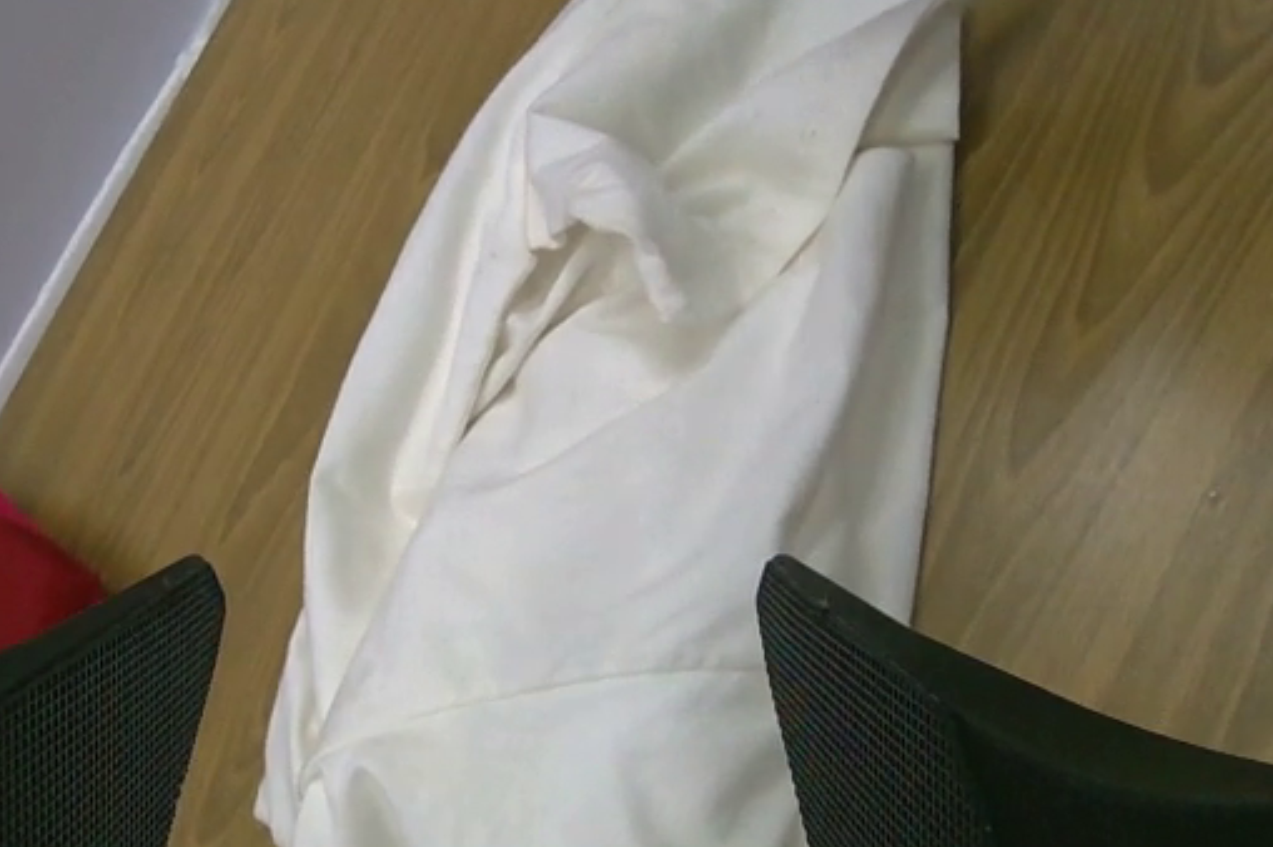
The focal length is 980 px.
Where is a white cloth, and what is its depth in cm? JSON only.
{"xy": [650, 362], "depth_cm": 31.1}
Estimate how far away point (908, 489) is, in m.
0.29
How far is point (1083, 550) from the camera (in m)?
0.26
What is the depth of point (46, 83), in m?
0.57
